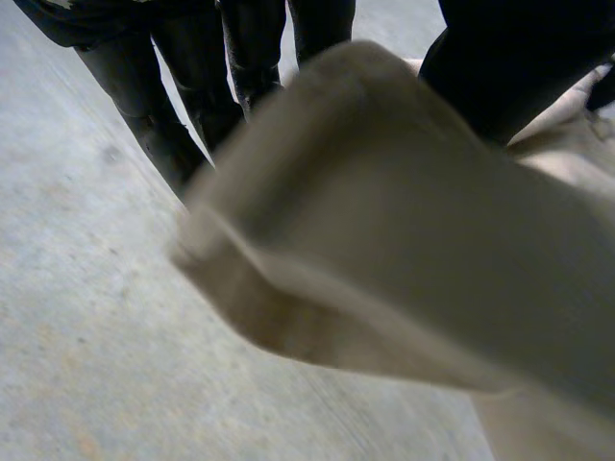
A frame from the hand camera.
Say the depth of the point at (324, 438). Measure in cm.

65.6

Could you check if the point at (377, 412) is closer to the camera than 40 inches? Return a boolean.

True

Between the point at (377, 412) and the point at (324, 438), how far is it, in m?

0.110

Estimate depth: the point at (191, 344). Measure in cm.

66.3

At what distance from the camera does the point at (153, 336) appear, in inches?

25.8

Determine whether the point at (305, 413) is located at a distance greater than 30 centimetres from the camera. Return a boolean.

True

